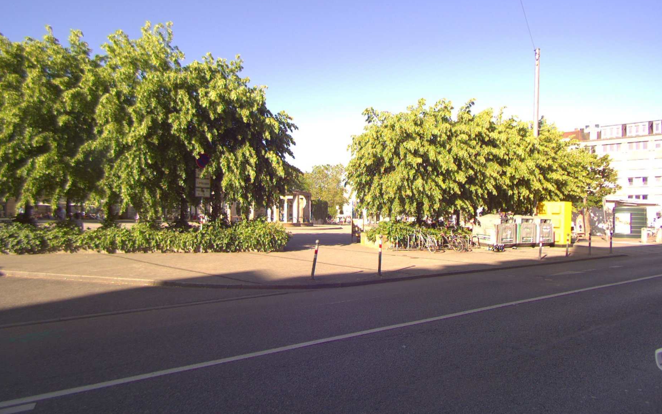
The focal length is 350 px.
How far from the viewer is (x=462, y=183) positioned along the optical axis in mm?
17589

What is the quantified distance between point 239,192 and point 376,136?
6725 mm

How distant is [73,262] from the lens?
9.92 m

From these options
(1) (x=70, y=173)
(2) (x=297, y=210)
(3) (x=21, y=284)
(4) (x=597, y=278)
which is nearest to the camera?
(3) (x=21, y=284)

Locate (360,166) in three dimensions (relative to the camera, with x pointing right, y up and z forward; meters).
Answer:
(1.39, 1.81, 16.68)

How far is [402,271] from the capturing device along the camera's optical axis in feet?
32.4

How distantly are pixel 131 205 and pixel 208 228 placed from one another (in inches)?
115

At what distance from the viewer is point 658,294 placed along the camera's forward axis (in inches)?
268

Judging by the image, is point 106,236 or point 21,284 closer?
point 21,284

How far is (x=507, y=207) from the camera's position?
19.7 m

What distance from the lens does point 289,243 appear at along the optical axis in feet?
54.5

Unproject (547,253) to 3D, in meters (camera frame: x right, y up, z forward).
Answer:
(9.11, -1.88, 14.77)

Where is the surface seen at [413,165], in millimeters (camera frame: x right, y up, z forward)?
(3703, 1776, 15734)

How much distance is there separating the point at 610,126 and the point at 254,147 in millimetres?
79376

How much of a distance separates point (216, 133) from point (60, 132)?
4.85m

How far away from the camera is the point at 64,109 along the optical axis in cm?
1208

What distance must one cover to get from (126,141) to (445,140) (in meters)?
13.1

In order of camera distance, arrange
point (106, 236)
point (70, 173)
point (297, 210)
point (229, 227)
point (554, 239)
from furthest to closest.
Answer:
point (297, 210) → point (554, 239) → point (229, 227) → point (106, 236) → point (70, 173)

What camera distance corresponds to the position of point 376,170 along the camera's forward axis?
18619mm

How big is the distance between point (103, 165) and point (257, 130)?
553 cm

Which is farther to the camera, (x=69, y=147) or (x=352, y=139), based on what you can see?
(x=352, y=139)

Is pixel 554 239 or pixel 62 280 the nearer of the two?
pixel 62 280

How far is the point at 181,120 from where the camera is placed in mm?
12009
